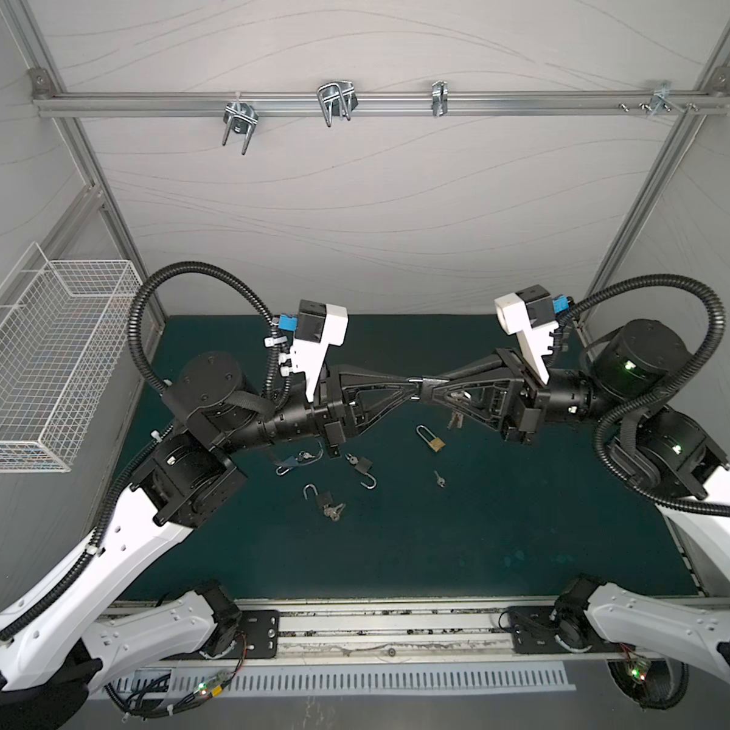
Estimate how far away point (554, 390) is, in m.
0.45
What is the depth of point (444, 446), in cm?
98.1
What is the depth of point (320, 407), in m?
0.41
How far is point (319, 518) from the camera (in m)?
0.89
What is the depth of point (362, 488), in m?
0.93
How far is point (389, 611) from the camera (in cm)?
78.6
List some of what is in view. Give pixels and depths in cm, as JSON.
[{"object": "black padlock open shackle", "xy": [364, 464], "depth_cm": 95.0}, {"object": "brass padlock", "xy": [436, 444], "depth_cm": 98.0}, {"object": "black padlock with keys", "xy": [334, 510], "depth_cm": 88.5}]
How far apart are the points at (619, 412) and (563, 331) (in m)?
0.09
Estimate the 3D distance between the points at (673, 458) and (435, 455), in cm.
58.0
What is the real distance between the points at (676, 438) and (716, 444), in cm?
4.3
